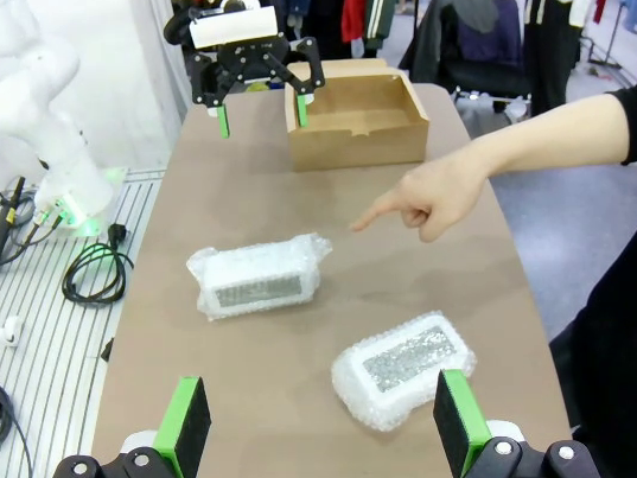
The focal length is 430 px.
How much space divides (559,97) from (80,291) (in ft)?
7.917

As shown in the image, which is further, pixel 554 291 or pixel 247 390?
pixel 554 291

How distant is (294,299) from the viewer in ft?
1.862

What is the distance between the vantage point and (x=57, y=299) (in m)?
0.766

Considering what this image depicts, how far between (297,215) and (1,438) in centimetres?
66.7

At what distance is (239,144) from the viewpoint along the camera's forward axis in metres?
0.840

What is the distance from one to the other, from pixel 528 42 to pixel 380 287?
6.777ft

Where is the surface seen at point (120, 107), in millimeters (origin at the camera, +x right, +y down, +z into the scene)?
(-943, -640, 1862)

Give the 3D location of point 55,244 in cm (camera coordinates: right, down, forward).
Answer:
(-60.2, 0.7, 86.4)

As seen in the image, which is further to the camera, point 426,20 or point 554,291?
point 426,20

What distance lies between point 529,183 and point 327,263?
1.810 metres

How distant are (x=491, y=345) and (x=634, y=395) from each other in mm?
230

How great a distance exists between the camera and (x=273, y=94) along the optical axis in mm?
966

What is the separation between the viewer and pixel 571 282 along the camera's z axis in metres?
1.626

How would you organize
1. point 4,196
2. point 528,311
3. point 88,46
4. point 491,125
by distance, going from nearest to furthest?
point 528,311, point 4,196, point 88,46, point 491,125

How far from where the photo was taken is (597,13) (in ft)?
9.855

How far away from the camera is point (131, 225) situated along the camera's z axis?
891 mm

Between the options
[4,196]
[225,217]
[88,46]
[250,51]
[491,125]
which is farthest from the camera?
[491,125]

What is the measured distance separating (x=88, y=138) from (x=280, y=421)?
2.014 metres

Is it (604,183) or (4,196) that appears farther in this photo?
(604,183)

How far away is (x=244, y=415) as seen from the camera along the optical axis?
0.477 metres

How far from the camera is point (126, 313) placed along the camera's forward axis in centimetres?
58.2

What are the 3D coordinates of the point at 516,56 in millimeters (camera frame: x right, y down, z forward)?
(1089, -1020, 2076)
